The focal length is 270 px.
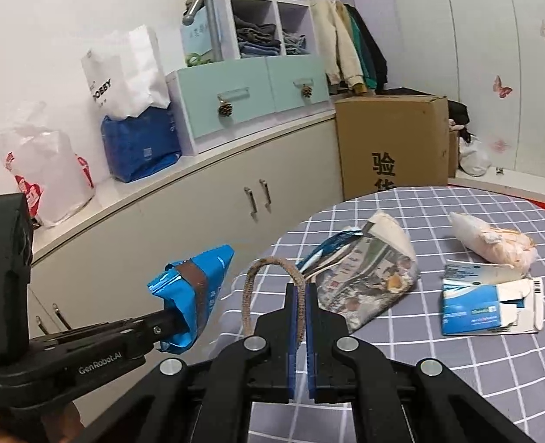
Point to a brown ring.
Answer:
[256,280]

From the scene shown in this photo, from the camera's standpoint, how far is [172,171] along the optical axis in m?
0.744

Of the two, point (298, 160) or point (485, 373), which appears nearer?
point (485, 373)

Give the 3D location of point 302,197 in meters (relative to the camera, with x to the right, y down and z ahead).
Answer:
(0.121, -0.099, 1.100)

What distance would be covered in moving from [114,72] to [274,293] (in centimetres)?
81.1

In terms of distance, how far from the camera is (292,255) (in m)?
0.375

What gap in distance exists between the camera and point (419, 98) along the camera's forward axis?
873mm

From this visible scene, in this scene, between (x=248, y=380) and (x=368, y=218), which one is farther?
(x=368, y=218)

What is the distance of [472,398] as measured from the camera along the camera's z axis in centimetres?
4.3

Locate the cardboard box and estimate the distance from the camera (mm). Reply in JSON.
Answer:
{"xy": [391, 147], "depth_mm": 993}

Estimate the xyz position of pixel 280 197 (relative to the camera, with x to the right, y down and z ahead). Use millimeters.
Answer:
(29, -92, 1011)

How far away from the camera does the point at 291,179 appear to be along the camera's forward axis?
103.0cm

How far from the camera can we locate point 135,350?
115mm

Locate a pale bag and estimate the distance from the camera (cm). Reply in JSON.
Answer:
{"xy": [491, 241], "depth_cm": 23.6}

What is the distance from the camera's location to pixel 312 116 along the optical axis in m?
1.132

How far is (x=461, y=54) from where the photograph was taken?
1.031 m

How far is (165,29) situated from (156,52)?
0.358 metres

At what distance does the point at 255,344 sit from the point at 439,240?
0.340 metres

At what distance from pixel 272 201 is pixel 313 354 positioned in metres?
0.919

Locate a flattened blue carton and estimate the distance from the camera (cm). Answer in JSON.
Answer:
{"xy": [487, 308], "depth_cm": 18.1}

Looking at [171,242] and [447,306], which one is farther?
[171,242]
